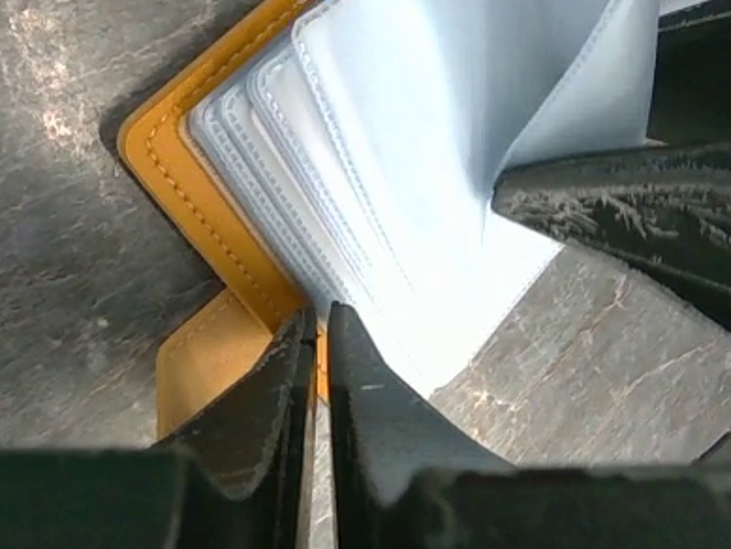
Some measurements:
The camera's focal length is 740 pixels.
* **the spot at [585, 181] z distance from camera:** 14 centimeters
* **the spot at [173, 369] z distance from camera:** 14 centimeters
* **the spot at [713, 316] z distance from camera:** 15 centimeters
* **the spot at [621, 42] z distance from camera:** 15 centimeters
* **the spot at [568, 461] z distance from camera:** 26 centimeters
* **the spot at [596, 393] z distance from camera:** 26 centimeters
